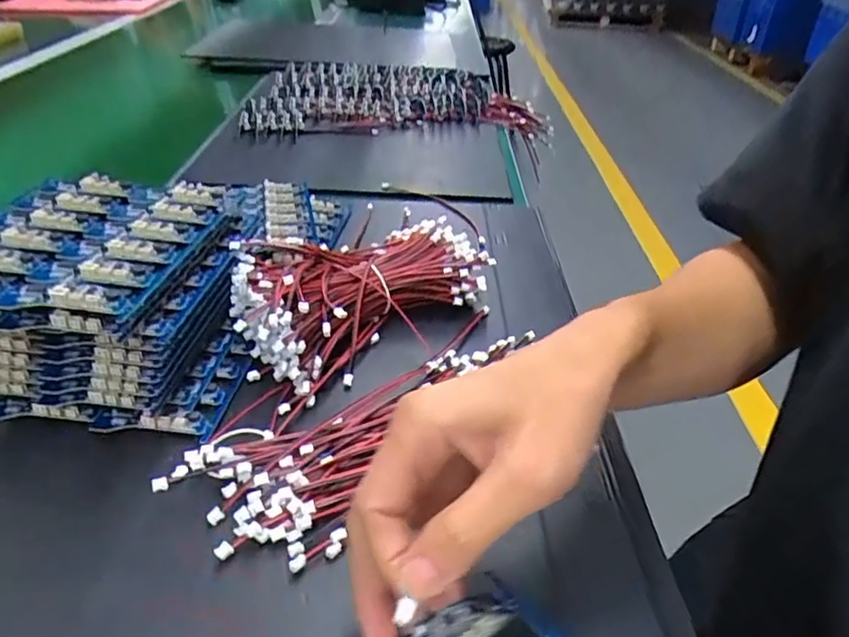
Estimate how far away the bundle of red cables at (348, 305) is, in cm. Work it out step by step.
Endpoints: (230, 295), (495, 263)
True size ≈ 19.7 cm
Size in pixels = √((495 − 230)² + (295 − 263)²) = 267 px
Focal length ≈ 630 px
Depth = focal length × true size ÷ size in pixels = 630 × 19.7 ÷ 267 = 46.5 cm
